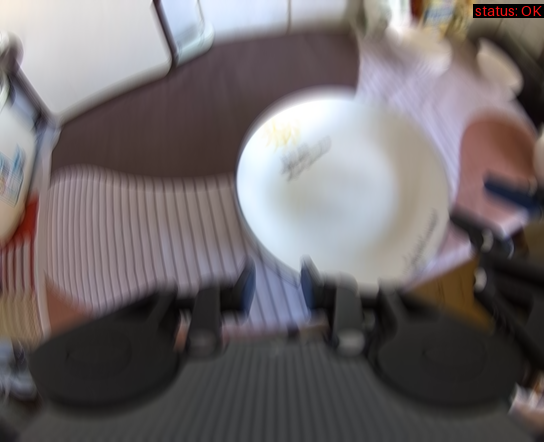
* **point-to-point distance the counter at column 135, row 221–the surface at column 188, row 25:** 32.9 centimeters
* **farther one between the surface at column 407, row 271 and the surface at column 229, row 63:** the surface at column 229, row 63
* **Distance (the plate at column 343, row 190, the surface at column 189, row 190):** 16.4 centimeters
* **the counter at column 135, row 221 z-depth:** 25.9 centimeters
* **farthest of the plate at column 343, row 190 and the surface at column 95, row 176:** the surface at column 95, row 176
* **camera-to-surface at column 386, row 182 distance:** 24.3 centimeters
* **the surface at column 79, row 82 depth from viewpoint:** 28.4 centimeters
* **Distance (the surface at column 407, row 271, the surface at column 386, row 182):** 9.7 centimeters
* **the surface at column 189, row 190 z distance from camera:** 26.9 centimeters
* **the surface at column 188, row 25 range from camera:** 32.6 centimeters
